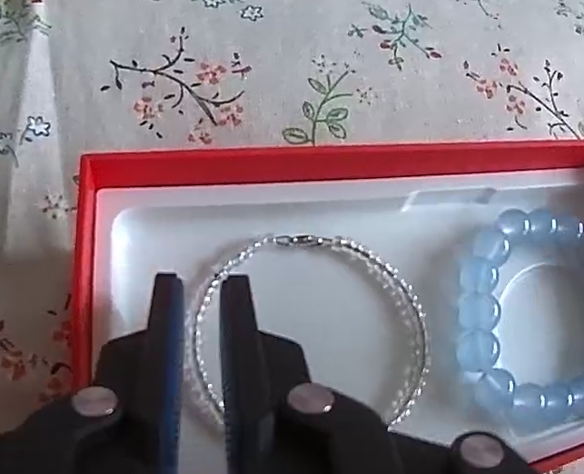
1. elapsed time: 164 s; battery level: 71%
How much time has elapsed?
164 seconds have elapsed.
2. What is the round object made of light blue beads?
It is a beaded bracelet.
3. Tell me the distance between the point at (237, 453) and the red box at (313, 160).
Roughly 8.8 centimeters.
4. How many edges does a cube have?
Twelve edges
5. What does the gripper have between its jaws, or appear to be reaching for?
The jaws are open around one side of the clear beaded bracelet, but they don't appear to be gripping it yet.
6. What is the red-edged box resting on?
It is resting on a cloth with a floral pattern.
7. the depth at the point at (237, 453)?
Roughly 7.8 centimeters.
